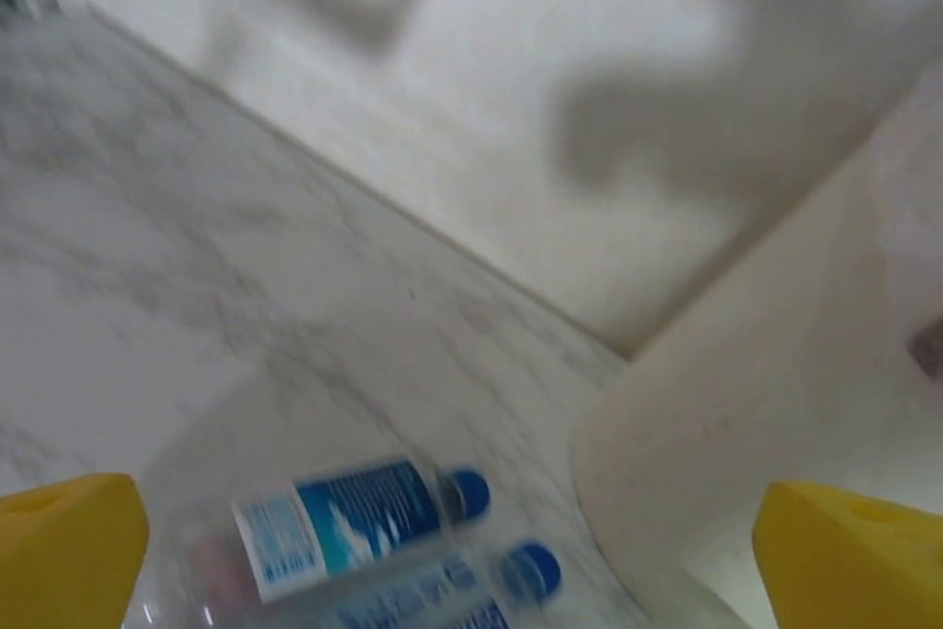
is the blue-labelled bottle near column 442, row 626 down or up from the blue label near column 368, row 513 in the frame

Down.

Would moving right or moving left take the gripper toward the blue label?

Left.

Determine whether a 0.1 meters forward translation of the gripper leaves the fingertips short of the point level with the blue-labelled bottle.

No.

